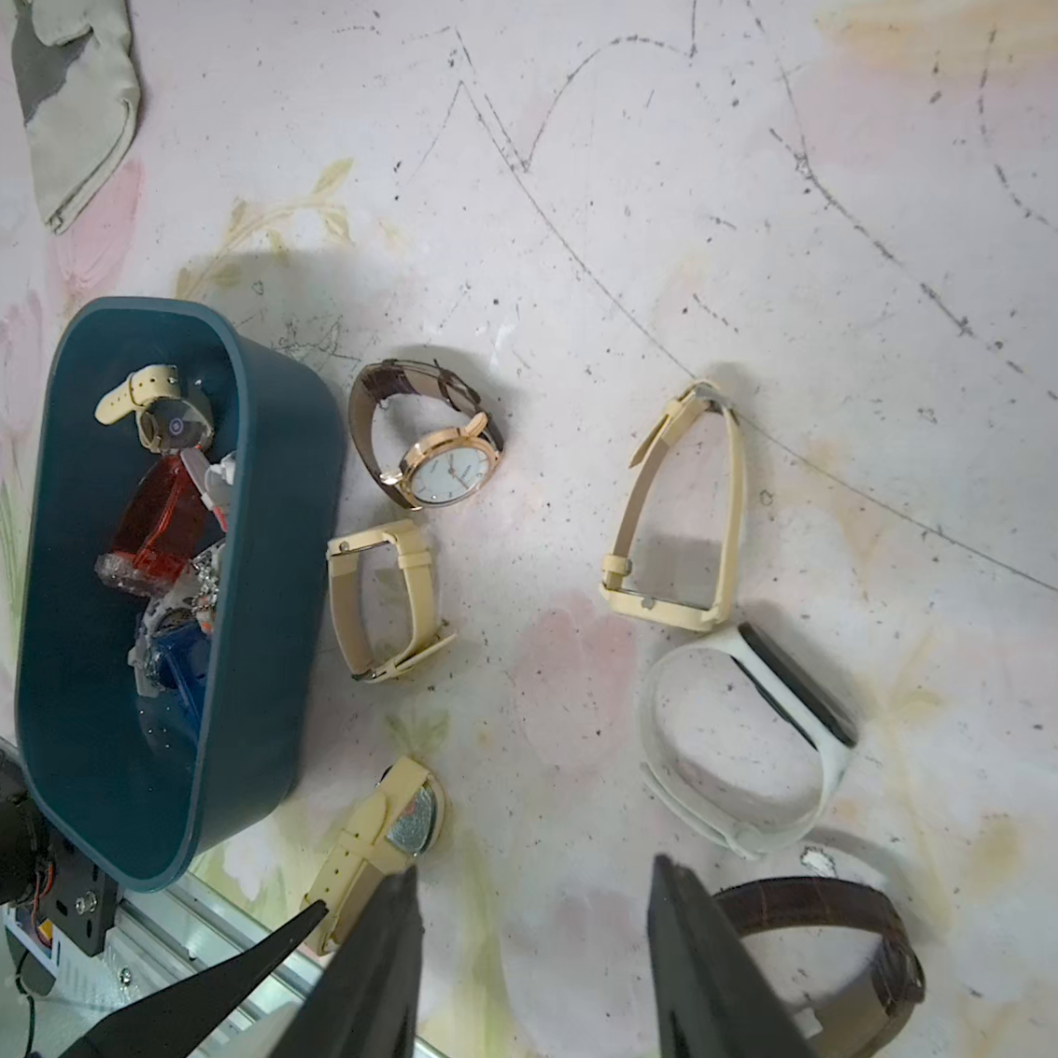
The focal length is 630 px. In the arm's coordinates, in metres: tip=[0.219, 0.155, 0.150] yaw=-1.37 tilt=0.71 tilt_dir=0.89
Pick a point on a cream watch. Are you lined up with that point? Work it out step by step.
Cream watch: at (397, 534)
Going straight down, the gripper lands at: (726, 730)
Offset right in the image ≈ -0.128 m
Offset up in the image ≈ 0.067 m
Image right, in the arm's axes = (cos(yaw), sin(yaw)) = (cos(-1.37), sin(-1.37)) = (0.199, -0.980)
Image up, in the arm's axes = (-sin(yaw), cos(yaw)) = (0.980, 0.199)
Move = offset right * image right + offset up * image up = -0.128 * (0.199, -0.980) + 0.067 * (0.980, 0.199) = (0.040, 0.139) m
Goal = tip + move = (0.219, 0.155) + (0.040, 0.139) = (0.259, 0.294) m
Distance to move = sqrt(0.040^2 + 0.139^2) = 0.145 m
Lined up (within 0.02 m)? 0.145 >= 0.02, so no
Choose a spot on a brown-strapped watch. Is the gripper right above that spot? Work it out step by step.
Brown-strapped watch: at (446, 464)
Going straight down, the gripper lands at: (726, 730)
Offset right in the image ≈ -0.104 m
Offset up in the image ≈ 0.093 m
Image right, in the arm's axes = (cos(yaw), sin(yaw)) = (cos(-1.37), sin(-1.37)) = (0.199, -0.980)
Image up, in the arm's axes = (-sin(yaw), cos(yaw)) = (0.980, 0.199)
Move = offset right * image right + offset up * image up = -0.104 * (0.199, -0.980) + 0.093 * (0.980, 0.199) = (0.070, 0.120) m
Goal = tip + move = (0.219, 0.155) + (0.070, 0.120) = (0.289, 0.275) m
Distance to move = sqrt(0.070^2 + 0.120^2) = 0.139 m
Lined up (within 0.02 m)? 0.139 >= 0.02, so no
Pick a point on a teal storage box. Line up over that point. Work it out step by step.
Teal storage box: at (148, 791)
Going straight down, the gripper lands at: (726, 730)
Offset right in the image ≈ -0.305 m
Offset up in the image ≈ -0.057 m
Image right, in the arm's axes = (cos(yaw), sin(yaw)) = (cos(-1.37), sin(-1.37)) = (0.199, -0.980)
Image up, in the arm's axes = (-sin(yaw), cos(yaw)) = (0.980, 0.199)
Move = offset right * image right + offset up * image up = -0.305 * (0.199, -0.980) + (-0.057) * (0.980, 0.199) = (-0.117, 0.288) m
Goal = tip + move = (0.219, 0.155) + (-0.117, 0.288) = (0.102, 0.443) m
Distance to move = sqrt((-0.117)^2 + 0.288^2) = 0.311 m
Already lined up (within 0.02 m)? 0.311 >= 0.02, so no
